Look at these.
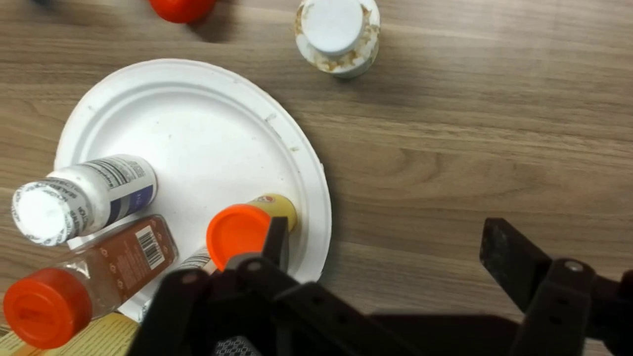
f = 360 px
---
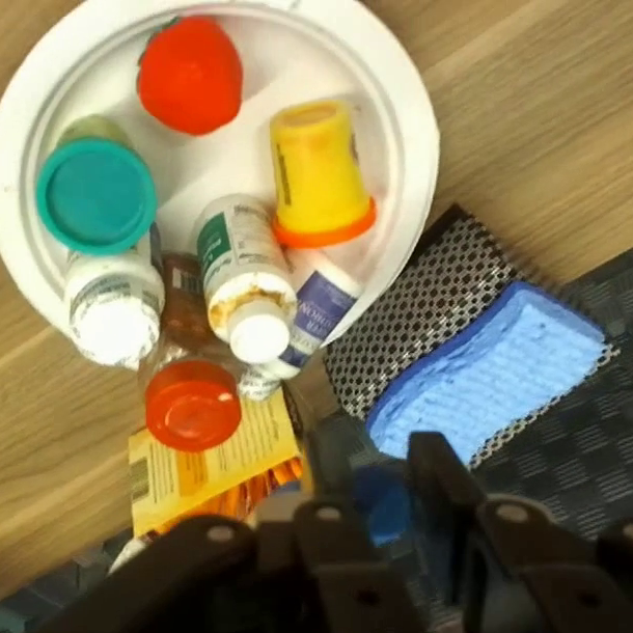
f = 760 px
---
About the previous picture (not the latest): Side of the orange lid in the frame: left.
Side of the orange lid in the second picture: left.
